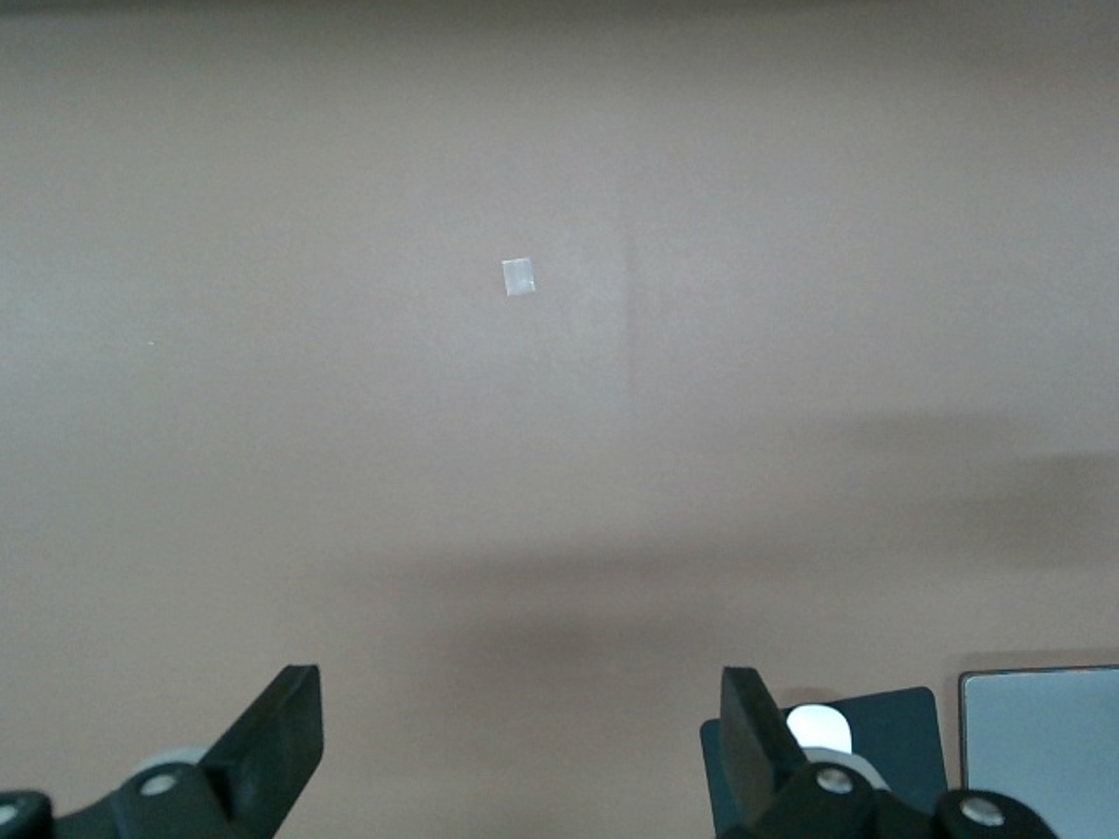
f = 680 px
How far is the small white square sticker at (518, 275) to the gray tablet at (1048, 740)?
60.5 cm.
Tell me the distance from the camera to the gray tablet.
57.8 cm.
